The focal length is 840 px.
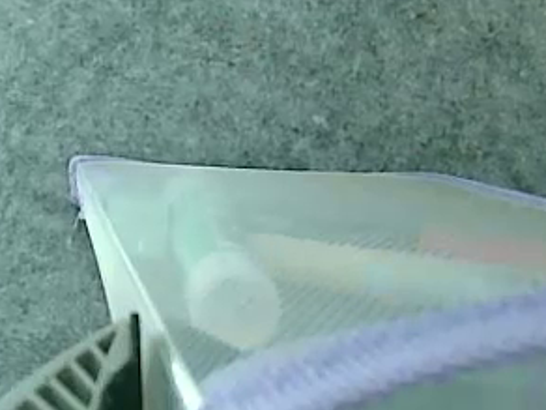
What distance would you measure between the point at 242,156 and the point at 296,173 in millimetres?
21

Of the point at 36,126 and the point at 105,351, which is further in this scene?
the point at 36,126

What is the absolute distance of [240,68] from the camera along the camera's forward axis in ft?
1.012

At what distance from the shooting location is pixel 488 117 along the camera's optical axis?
334 millimetres

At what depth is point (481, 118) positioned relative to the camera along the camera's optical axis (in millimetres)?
333

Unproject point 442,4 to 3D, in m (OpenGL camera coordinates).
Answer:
(0.066, 0.078, -0.337)

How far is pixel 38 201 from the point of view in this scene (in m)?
0.280

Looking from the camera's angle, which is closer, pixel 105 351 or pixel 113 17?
pixel 105 351

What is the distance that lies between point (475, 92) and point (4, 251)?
187 mm

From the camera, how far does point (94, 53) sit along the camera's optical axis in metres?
0.294

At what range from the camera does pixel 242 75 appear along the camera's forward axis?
0.308 metres

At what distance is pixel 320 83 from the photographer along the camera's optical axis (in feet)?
1.038

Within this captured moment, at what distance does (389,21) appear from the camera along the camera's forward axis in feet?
1.081

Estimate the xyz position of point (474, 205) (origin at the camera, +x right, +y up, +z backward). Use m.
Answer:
(0.072, 0.000, -0.309)

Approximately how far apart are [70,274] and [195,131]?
0.219 ft

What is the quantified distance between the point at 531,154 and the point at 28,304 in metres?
0.198

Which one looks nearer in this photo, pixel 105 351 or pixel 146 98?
pixel 105 351

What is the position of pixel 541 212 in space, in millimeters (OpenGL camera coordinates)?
(100, -3, -326)

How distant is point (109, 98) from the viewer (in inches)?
11.52

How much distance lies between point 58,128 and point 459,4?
165 mm

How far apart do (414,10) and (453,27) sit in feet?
0.056
